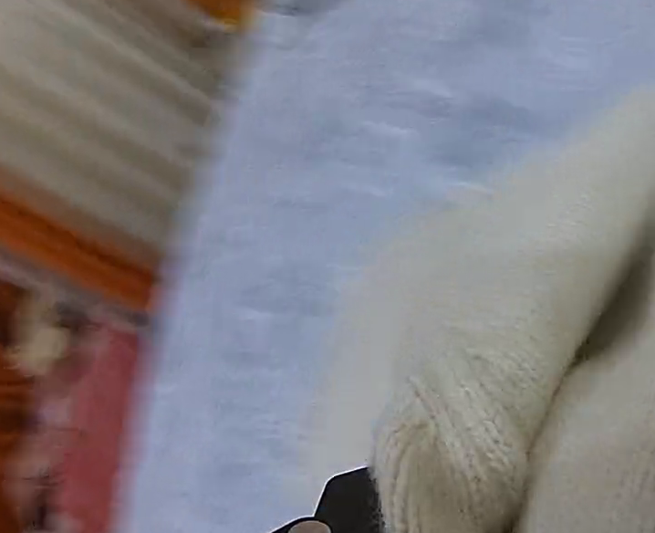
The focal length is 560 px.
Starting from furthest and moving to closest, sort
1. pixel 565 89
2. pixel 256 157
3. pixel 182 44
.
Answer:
1. pixel 182 44
2. pixel 256 157
3. pixel 565 89

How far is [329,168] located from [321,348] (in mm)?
241

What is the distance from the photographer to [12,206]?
1.40 m

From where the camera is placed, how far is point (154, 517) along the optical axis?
0.66 m

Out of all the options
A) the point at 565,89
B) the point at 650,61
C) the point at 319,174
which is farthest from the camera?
the point at 319,174

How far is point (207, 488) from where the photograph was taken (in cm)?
56.2

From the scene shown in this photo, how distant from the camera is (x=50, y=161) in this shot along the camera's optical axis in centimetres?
158.3

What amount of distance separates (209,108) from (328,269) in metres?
1.72

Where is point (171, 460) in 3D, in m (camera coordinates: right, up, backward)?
(-0.210, -0.239, -0.676)

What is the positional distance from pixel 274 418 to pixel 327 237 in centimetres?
18.6

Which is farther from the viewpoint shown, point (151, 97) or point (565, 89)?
point (151, 97)

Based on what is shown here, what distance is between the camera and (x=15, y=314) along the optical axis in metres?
1.70

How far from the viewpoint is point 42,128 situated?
159.7 centimetres

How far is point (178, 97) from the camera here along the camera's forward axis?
200.7 cm

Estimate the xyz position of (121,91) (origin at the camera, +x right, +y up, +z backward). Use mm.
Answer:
(-752, 601, -1842)

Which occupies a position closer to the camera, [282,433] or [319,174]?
[282,433]

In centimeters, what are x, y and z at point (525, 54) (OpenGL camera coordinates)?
(16.4, 18.8, -44.7)

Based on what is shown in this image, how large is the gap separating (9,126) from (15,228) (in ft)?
1.24

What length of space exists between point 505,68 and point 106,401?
1.38 meters

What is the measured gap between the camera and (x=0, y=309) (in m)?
1.70

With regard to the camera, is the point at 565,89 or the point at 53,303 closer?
the point at 565,89

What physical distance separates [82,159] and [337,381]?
1.51 meters

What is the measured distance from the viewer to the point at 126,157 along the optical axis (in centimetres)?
177.4
